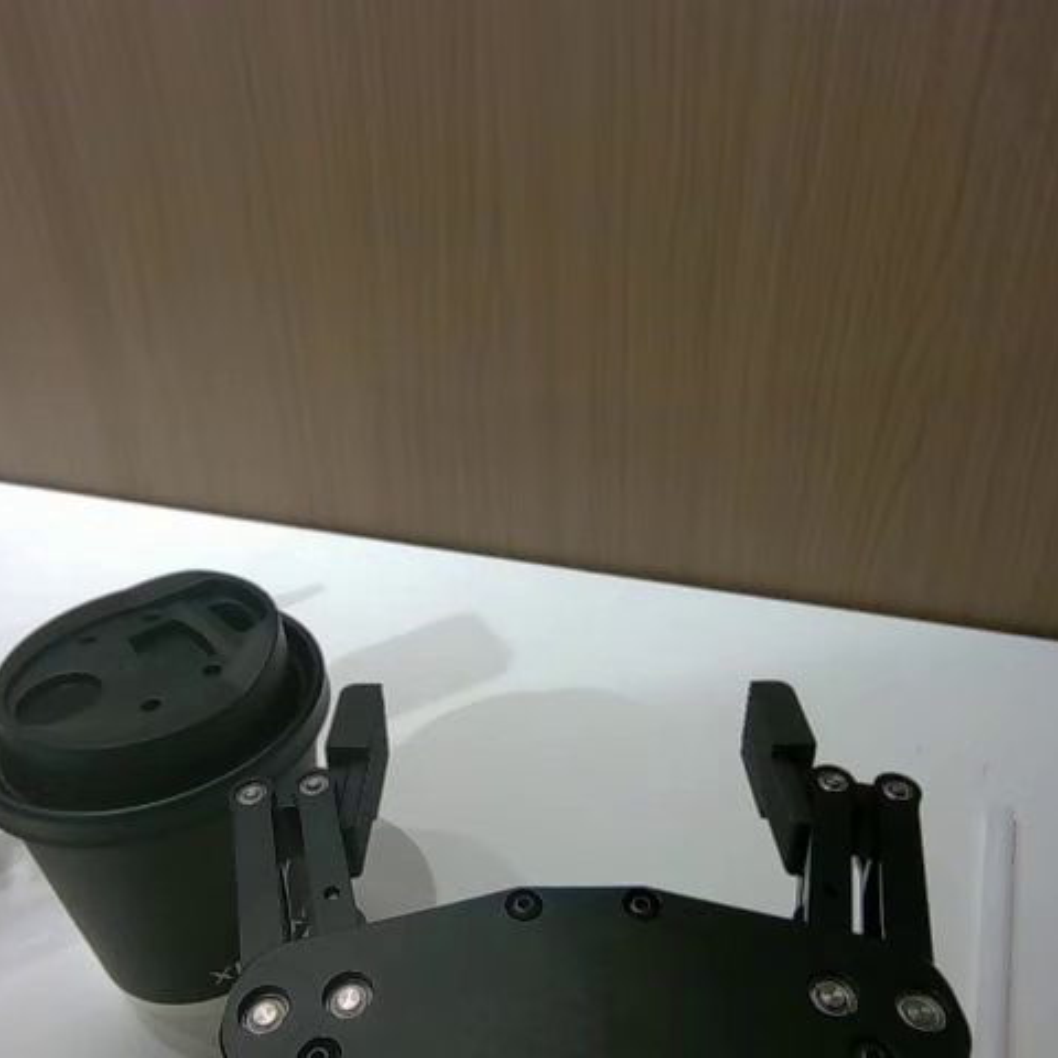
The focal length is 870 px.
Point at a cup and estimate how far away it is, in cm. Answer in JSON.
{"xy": [135, 884], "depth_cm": 20.1}
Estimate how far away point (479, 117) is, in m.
0.37
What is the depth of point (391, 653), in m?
0.40
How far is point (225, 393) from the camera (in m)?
0.48
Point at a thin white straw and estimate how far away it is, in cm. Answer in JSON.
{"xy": [992, 929], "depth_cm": 26.4}
